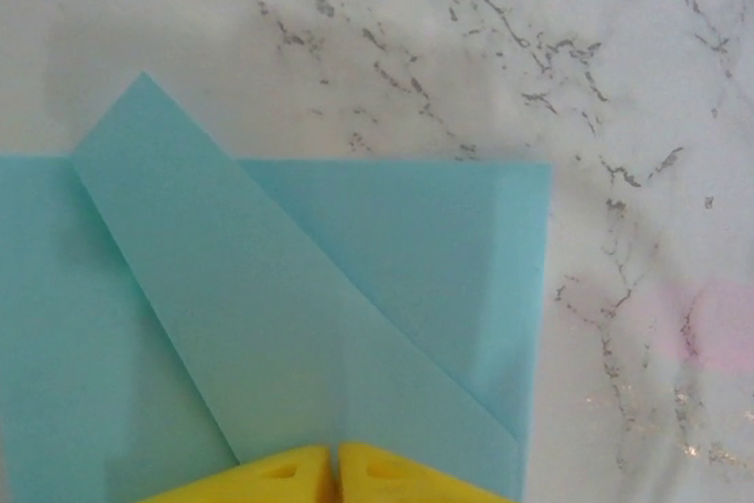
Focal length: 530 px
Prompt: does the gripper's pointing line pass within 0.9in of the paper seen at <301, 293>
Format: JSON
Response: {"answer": false}

